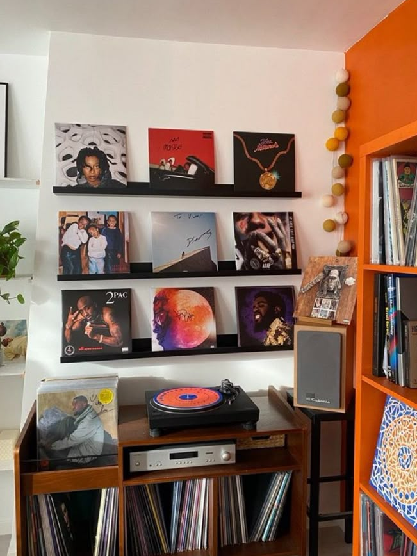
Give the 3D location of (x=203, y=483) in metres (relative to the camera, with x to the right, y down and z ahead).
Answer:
(-0.02, 0.81, 1.90)

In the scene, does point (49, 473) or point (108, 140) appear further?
point (108, 140)

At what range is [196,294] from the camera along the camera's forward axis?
2235mm

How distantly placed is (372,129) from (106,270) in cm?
130

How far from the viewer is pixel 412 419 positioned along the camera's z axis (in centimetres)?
131

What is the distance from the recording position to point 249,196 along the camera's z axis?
2.27 meters

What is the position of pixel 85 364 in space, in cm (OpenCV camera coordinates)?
(-56, 39, 219)

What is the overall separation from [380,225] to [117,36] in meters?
1.47

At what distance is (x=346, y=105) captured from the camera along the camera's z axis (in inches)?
89.9

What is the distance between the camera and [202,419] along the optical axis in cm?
184

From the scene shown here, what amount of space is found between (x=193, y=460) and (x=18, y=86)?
186cm

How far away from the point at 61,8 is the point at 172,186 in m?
0.80

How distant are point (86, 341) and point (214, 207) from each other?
2.76ft

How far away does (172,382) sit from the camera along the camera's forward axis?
2272 mm

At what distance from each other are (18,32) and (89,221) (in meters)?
0.84

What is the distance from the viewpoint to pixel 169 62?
86.3 inches

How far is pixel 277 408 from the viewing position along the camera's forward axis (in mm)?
2115

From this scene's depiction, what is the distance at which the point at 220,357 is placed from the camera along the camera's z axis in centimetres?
230

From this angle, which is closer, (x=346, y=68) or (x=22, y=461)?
(x=22, y=461)

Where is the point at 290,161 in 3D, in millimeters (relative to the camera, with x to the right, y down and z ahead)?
(387, -551, 2297)
